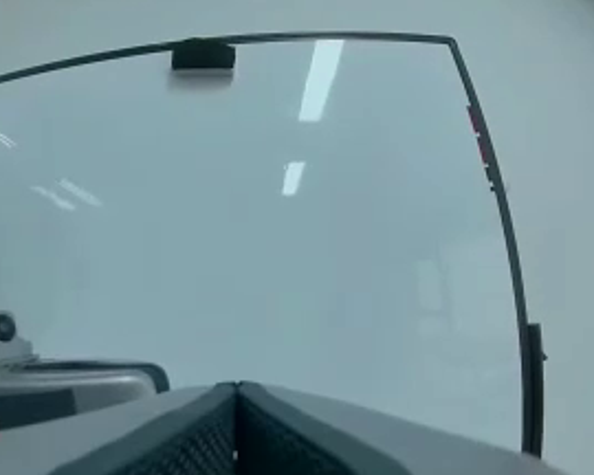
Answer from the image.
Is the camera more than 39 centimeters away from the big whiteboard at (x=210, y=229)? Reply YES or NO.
YES.

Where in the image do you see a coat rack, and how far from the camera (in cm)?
Not in the image.

